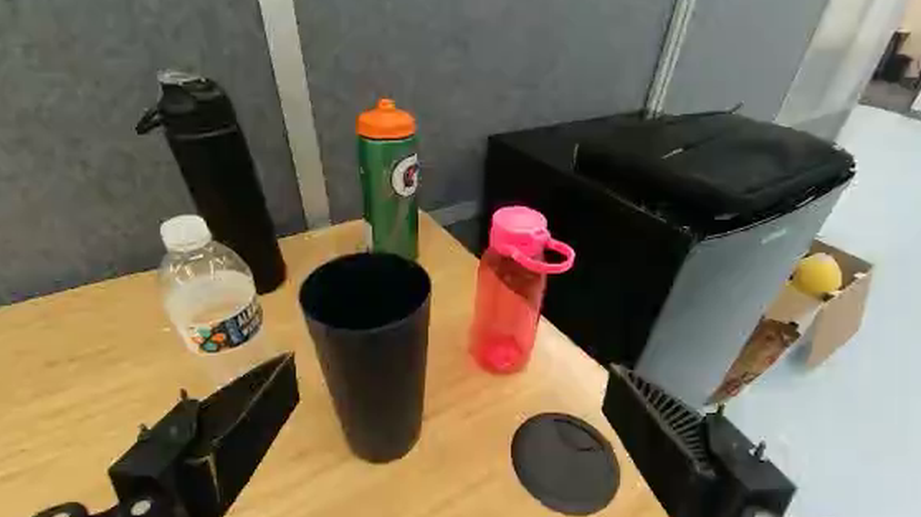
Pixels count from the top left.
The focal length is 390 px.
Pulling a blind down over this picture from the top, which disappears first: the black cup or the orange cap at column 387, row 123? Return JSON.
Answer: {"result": "the orange cap"}
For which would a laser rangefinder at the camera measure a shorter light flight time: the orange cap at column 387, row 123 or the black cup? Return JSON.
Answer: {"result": "the black cup"}
